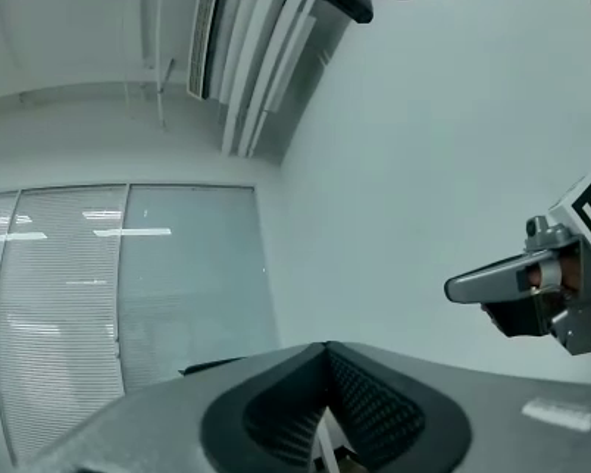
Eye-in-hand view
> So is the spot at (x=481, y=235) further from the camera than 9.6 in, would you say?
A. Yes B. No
A
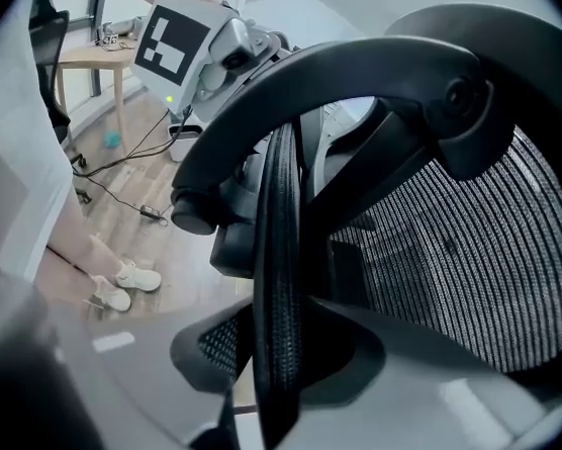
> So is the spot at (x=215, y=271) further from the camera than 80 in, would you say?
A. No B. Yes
A
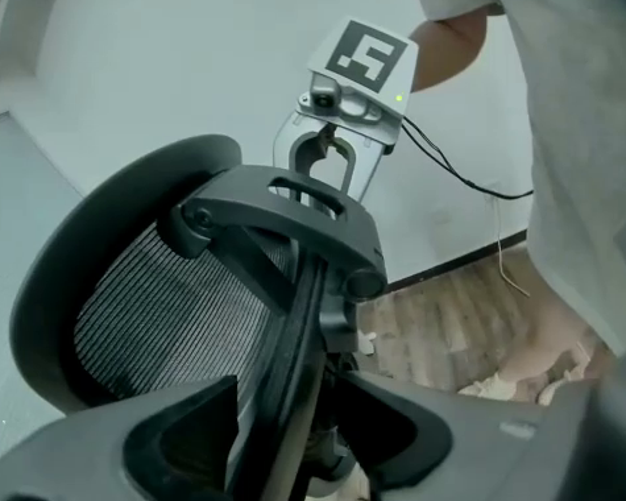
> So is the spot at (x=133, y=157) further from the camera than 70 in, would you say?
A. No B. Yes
A
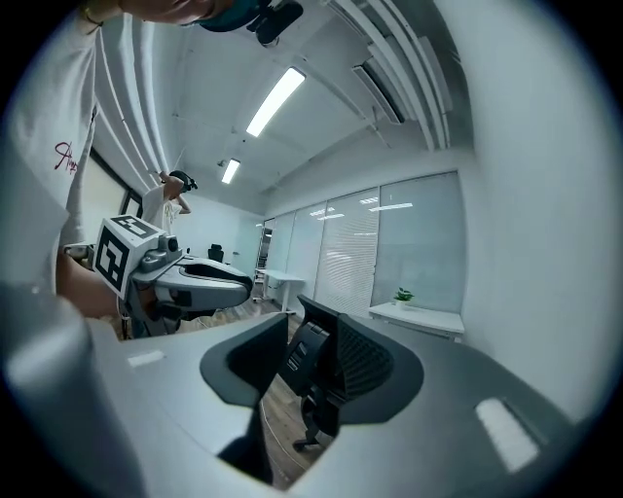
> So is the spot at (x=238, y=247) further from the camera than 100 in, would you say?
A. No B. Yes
B
